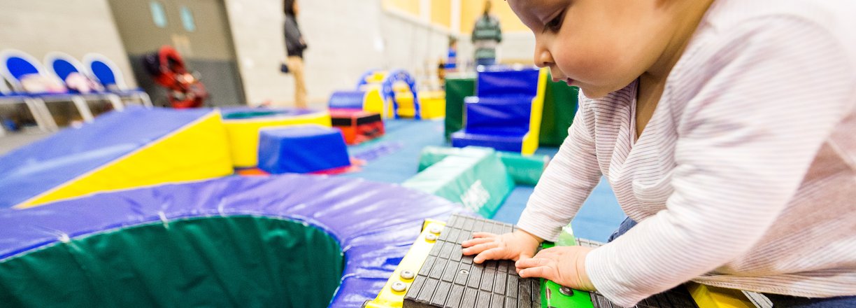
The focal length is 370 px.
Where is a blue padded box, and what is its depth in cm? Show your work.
Pixel: (301, 149)
Opposite edges: (259, 150), (347, 148)
Apparent size = sqrt((347 - 259)^2 + (150 - 148)^2) = 88 px
Physical size: about 43.3 cm
Distance from the camera = focal length * physical size / apparent size = 370 * 43.3 / 88 = 182.1 cm
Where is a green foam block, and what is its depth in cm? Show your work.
Pixel: (466, 179)
Opposite edges: (401, 183), (514, 185)
Apparent size = sqrt((514 - 401)^2 + (185 - 183)^2) = 113 px
Physical size: about 42.1 cm
Distance from the camera = focal length * physical size / apparent size = 370 * 42.1 / 113 = 137.8 cm
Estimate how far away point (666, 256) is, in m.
0.515
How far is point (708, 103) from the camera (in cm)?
48.8
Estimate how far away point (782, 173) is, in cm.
47.2
